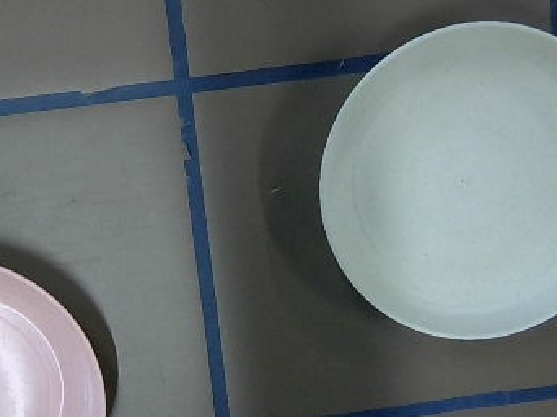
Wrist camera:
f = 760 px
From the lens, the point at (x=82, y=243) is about 490 mm away.
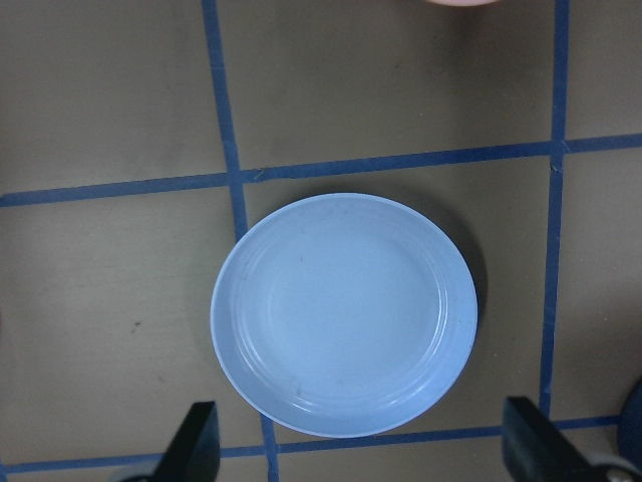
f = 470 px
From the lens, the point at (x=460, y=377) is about 391 mm away.
